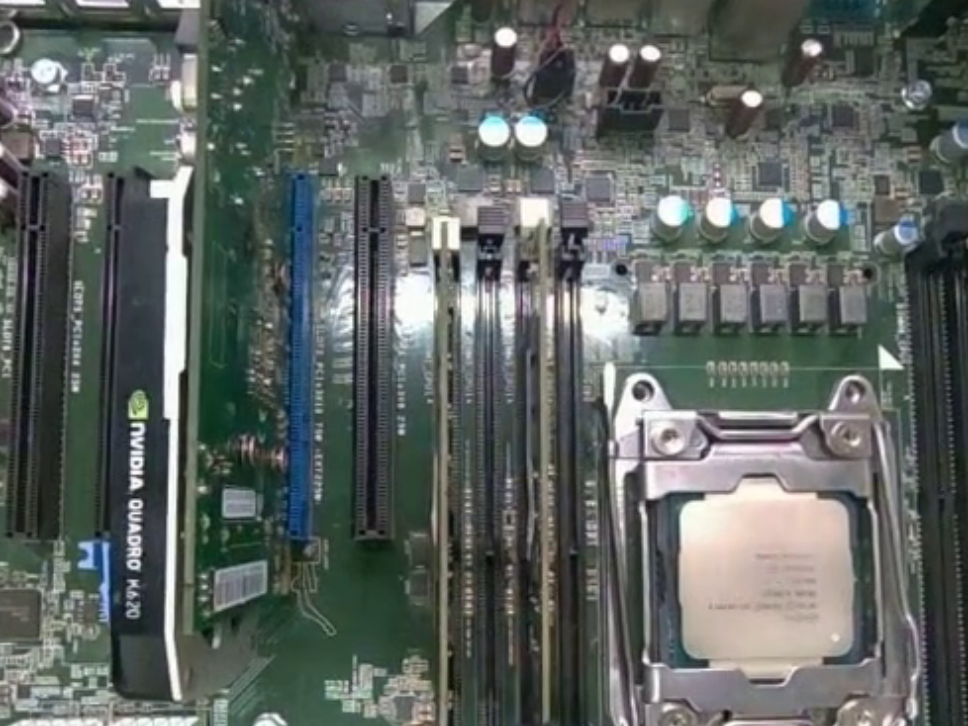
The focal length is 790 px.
Can you tell how far the black card is from the camera in centimetres? Leave out the unit.
Answer:
12.5
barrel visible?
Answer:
No.
Would a 3 centimeters slot accommodate the CPU widthwise?
Answer:
No.
